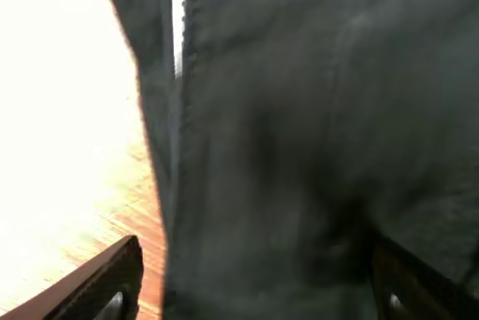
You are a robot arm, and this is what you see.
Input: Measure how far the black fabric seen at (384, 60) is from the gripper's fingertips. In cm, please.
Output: 7.0 cm
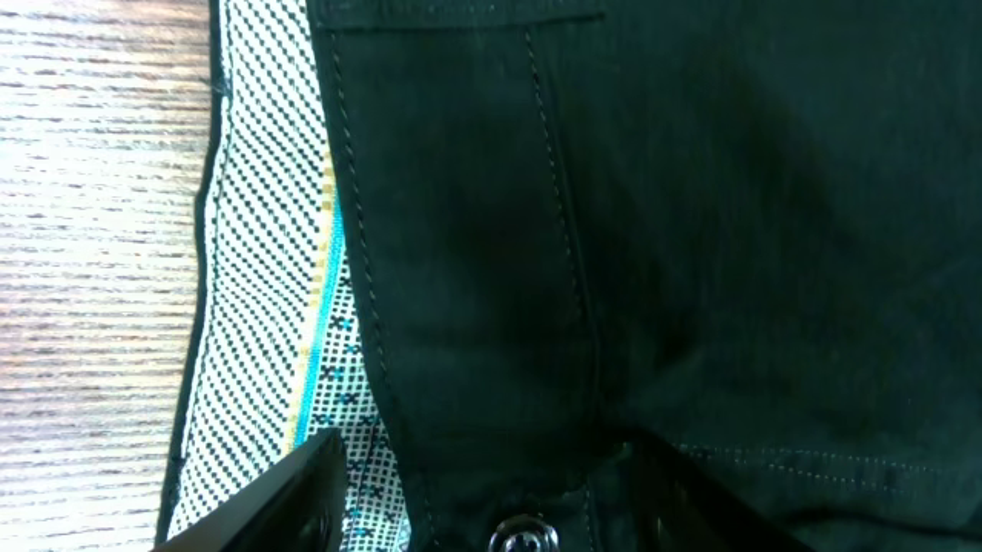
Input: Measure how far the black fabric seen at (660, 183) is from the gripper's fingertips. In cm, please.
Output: 6.6 cm
